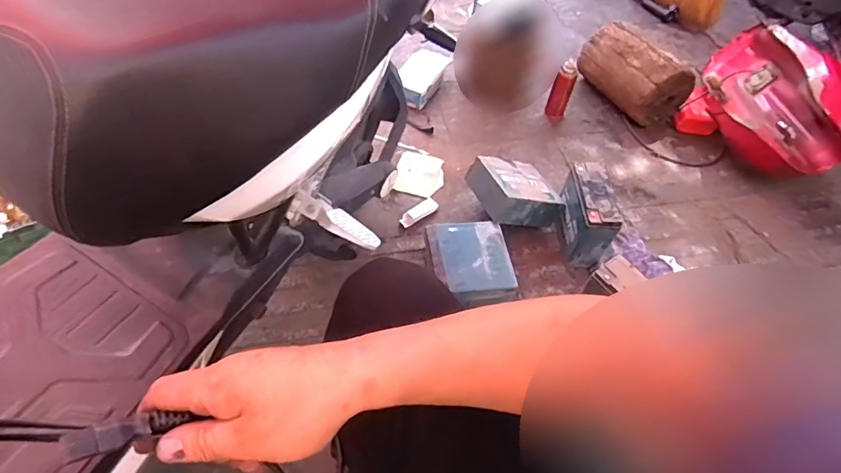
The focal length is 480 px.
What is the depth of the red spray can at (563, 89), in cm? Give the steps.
Edges: (572, 58), (551, 120)
True span ≈ 19.5 cm
Span in pixels = √((572 − 551)² + (120 − 58)²) = 65 px
Distance from the camera = focal length × true span ÷ span in pixels = 480 × 19.5 ÷ 65 = 144.0 cm
